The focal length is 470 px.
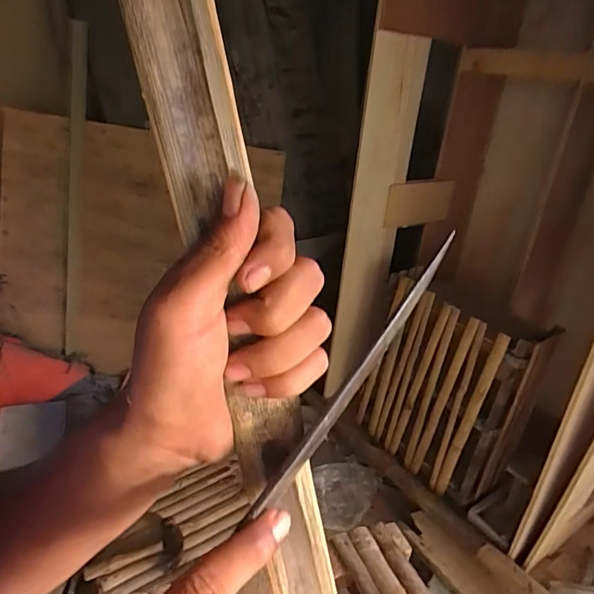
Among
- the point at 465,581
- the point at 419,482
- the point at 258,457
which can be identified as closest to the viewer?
the point at 258,457

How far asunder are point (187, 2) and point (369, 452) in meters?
1.82

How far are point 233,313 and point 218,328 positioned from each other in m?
0.01

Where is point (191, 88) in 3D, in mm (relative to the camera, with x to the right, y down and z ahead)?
(-44, -87, 195)

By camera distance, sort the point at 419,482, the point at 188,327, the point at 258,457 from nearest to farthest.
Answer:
the point at 188,327 → the point at 258,457 → the point at 419,482

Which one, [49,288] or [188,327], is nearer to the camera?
[188,327]

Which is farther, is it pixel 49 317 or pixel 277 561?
pixel 49 317

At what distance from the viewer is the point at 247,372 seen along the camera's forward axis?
0.21 m

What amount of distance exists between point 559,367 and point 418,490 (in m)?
0.75

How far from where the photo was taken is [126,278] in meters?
2.05

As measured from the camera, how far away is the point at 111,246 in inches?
79.61

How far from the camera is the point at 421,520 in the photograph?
1591 millimetres

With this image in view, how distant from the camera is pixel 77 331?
2.00 meters

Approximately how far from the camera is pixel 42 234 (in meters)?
1.98

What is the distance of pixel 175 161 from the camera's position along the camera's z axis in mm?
197

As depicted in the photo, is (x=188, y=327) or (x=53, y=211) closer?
(x=188, y=327)

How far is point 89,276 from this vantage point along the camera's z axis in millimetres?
1995

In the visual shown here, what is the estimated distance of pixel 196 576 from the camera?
182 millimetres

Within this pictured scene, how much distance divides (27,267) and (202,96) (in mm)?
2060

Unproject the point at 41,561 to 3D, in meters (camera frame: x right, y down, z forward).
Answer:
(-0.145, 0.150, 0.267)

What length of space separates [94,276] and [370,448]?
133.5 centimetres

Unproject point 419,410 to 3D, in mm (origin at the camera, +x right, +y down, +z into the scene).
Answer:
(444, 410, 1729)

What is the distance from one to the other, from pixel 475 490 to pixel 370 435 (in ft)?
1.43
